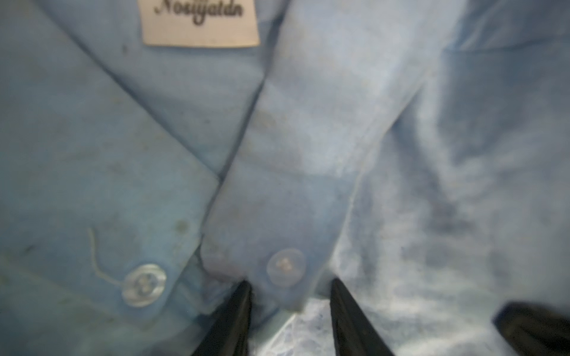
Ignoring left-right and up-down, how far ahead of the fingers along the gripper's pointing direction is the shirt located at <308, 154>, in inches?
about 0.7 in

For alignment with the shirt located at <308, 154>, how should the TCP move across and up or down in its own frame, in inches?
0.3 in to the right; 2.3 in up

